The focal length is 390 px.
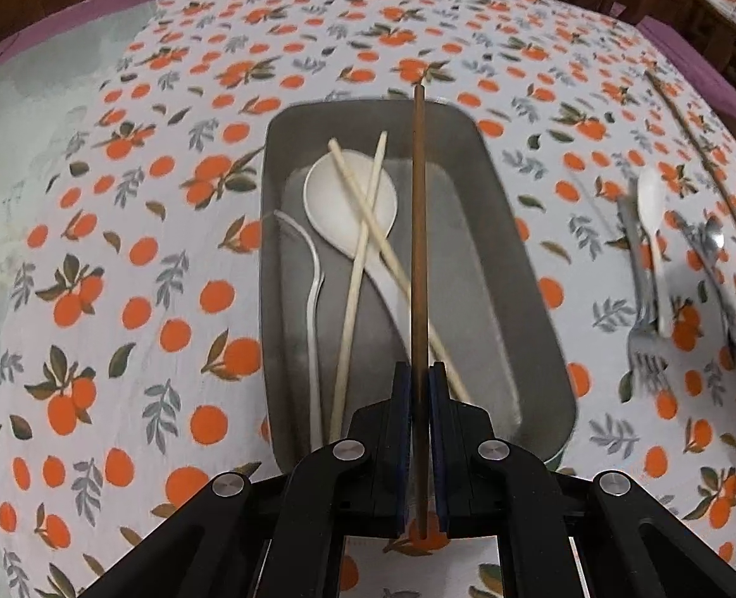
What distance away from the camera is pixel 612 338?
21.1cm

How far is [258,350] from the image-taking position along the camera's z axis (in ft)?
0.658

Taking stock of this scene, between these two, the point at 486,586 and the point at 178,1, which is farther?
the point at 178,1

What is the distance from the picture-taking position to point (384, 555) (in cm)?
15.9

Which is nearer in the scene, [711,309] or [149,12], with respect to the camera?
[711,309]

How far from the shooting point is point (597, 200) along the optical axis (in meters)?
0.261

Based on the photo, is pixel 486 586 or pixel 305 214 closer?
pixel 486 586

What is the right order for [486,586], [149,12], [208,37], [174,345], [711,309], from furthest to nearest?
[149,12] > [208,37] > [711,309] > [174,345] > [486,586]

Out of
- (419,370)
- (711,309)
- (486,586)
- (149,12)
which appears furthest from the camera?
(149,12)

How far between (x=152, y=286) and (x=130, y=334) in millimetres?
32

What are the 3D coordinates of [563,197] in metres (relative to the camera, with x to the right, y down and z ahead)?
(0.146, -0.076, 0.259)

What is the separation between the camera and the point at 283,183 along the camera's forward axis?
0.221m

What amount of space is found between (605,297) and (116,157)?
0.385 metres

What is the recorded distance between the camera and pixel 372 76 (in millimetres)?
308

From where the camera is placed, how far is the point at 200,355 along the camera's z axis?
0.197 meters

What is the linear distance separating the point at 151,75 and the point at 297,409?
14.14 inches

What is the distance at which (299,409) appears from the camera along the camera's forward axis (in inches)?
7.27

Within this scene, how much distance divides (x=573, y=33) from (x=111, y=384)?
26.03 inches

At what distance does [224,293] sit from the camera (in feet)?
0.699

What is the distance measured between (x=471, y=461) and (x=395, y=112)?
210 mm

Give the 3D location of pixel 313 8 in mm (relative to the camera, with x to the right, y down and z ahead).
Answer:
(-79, -348, 374)

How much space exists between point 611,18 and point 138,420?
888 mm

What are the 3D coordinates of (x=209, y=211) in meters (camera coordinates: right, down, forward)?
(-0.105, -0.056, 0.237)
